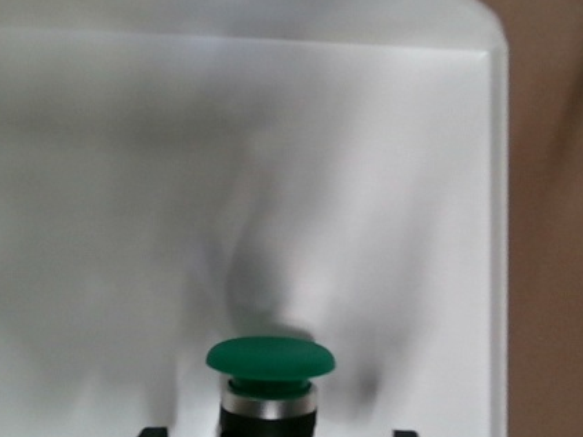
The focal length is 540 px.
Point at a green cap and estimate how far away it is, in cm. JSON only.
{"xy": [268, 368], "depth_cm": 15.4}
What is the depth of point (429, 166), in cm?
19.5
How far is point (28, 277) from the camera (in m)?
0.173
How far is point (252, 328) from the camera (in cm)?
18.6
